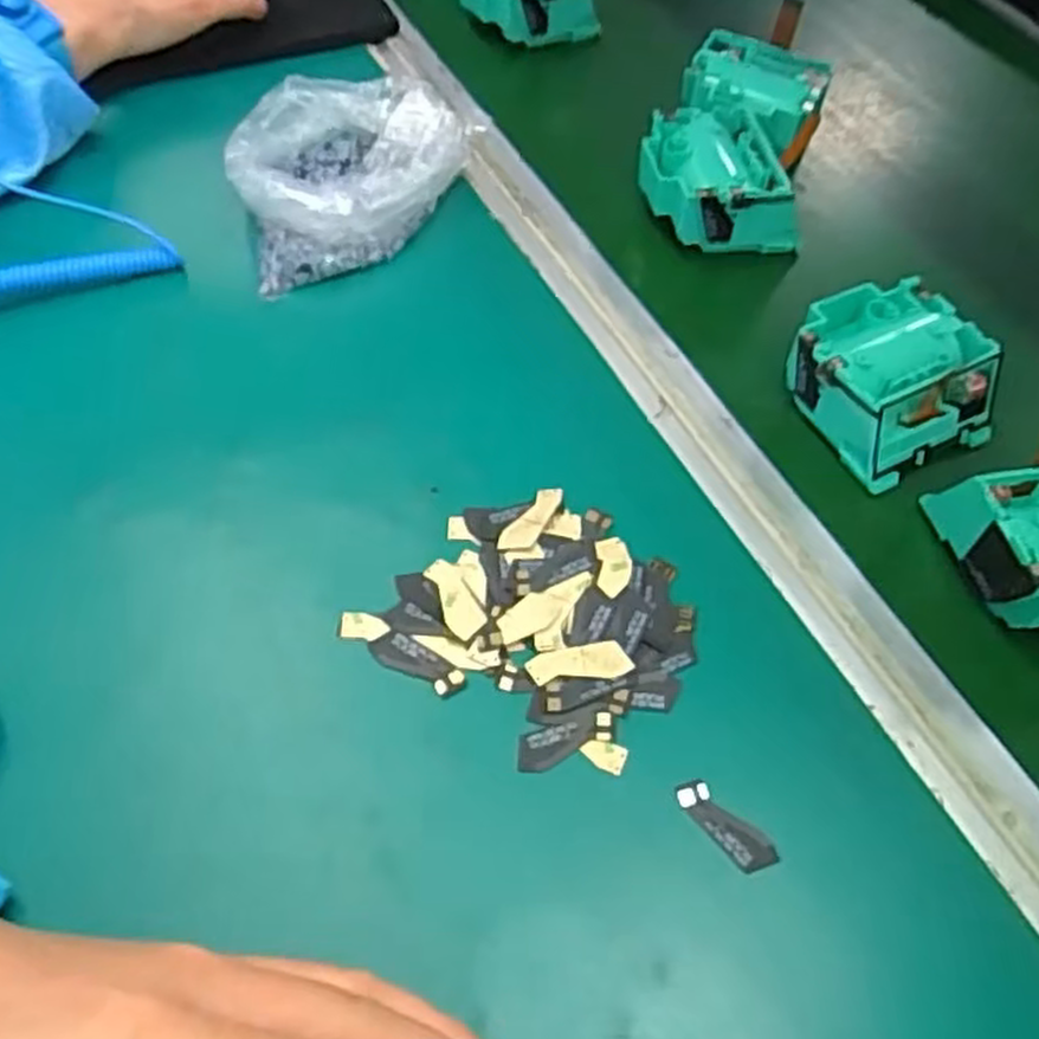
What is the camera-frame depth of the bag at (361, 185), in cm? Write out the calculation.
Edges: (224, 165), (465, 165)
True size across the view: about 12.4 cm
Size in pixels = 465 - 224 = 241 px
Focal length: about 930 px
Distance from the camera = focal length * true size / size in pixels = 930 * 12.4 / 241 = 47.9 cm
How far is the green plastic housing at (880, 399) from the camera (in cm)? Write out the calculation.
Edges: (812, 426), (993, 338)
True size across the view: about 9.0 cm
Size in pixels = sqrt((993 - 812)^2 + (426 - 338)^2) = 201 px
Distance from the camera = focal length * true size / size in pixels = 930 * 9.0 / 201 = 41.6 cm
